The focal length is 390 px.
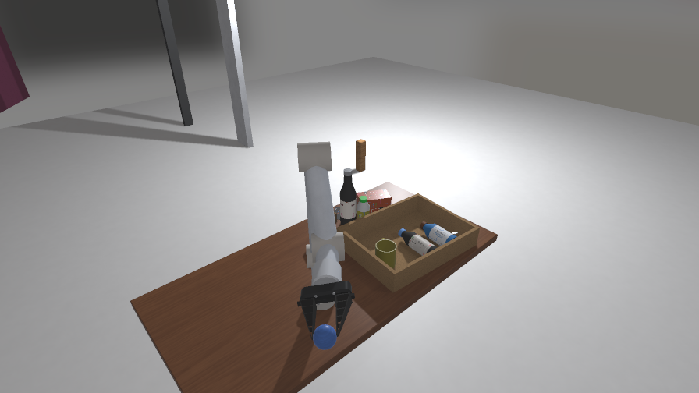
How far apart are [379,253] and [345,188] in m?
0.292

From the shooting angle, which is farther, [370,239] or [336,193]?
[336,193]

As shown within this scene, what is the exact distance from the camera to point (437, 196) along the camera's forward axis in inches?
114.12

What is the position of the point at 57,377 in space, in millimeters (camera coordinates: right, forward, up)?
(-1210, 1633, -751)

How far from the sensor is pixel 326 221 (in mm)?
834

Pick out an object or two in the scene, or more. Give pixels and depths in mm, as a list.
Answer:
- ball [324,337]: 636 mm
- bottle [437,233]: 1383 mm
- mug [386,247]: 1322 mm

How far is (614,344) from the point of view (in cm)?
177.4

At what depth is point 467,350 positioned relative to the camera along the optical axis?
174.6 cm

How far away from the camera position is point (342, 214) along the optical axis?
148.5 centimetres

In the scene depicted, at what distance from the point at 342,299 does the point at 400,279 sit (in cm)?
51.1

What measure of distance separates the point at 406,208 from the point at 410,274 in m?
0.386

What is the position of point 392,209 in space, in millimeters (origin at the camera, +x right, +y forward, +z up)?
(162, 1503, -49)

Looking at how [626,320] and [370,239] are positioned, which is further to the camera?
[626,320]

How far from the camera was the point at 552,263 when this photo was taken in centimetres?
225.5

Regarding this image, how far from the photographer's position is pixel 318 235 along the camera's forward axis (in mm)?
839

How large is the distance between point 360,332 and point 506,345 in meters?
1.011

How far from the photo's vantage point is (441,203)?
9.262 ft

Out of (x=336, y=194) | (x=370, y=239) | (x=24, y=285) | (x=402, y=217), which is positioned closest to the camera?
(x=370, y=239)
